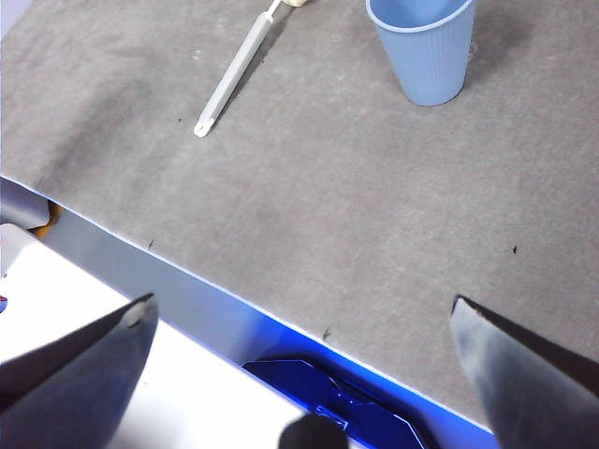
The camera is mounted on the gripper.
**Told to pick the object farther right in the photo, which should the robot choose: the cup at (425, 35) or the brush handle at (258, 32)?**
the cup

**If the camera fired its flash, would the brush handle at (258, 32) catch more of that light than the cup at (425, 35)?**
no

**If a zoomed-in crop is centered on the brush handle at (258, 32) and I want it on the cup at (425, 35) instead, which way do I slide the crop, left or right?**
right

